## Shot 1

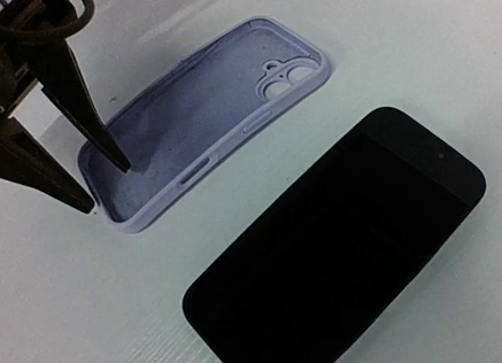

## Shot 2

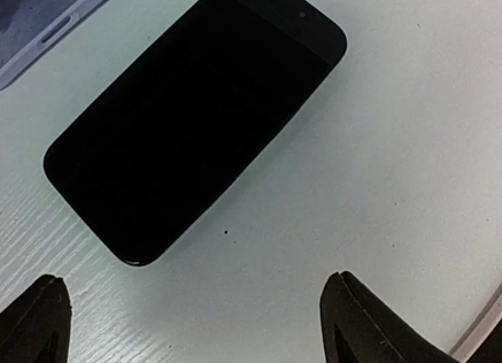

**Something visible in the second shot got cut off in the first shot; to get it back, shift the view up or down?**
Down.

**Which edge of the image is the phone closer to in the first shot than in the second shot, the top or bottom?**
Bottom.

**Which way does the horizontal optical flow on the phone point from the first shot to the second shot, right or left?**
Left.

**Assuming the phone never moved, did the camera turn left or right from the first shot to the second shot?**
Right.

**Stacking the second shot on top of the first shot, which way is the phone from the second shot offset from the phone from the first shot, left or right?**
Left.

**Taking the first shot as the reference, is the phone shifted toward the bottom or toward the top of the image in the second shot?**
Toward the top.

